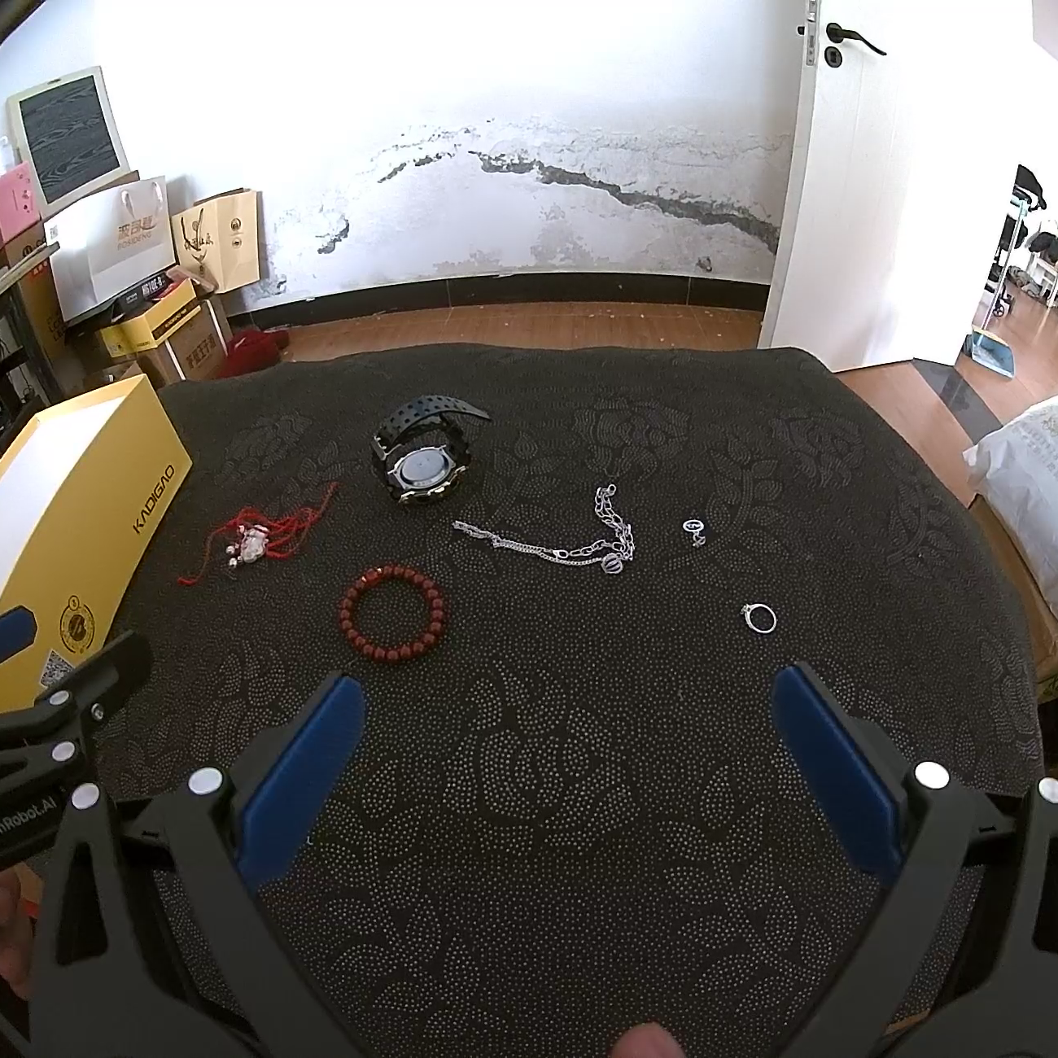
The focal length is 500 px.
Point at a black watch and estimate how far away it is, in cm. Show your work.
Position in the image: (416, 475)
Edge pixels: (397, 499), (446, 396)
Span in pixels = √((446 - 397)² + (499 - 396)²) = 114 px
Real span ≈ 7.6 cm
Distance = focal length · real span / span in pixels = 500 · 7.6 / 114 = 33.3 cm
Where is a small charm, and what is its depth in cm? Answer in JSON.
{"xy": [746, 608], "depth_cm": 27.8}
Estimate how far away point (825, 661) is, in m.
0.26
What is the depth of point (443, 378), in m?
0.44
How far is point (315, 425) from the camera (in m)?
0.40
